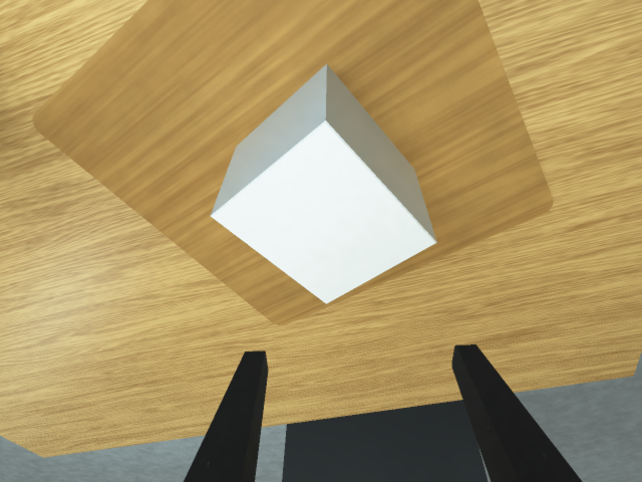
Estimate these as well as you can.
What distance is the box at pixel (x=324, y=192) from the camera at?
Options: 0.22 metres | 0.42 metres

0.22 metres

I'm trying to tell which is farther from the camera, the surface at (x=609, y=377) or the surface at (x=191, y=292).
Options: the surface at (x=609, y=377) | the surface at (x=191, y=292)

the surface at (x=609, y=377)

How far does the surface at (x=463, y=72) sit from the box at pixel (x=324, y=192)?
Options: 0.06 metres | 0.13 metres | 0.55 metres | 0.27 metres

0.13 metres

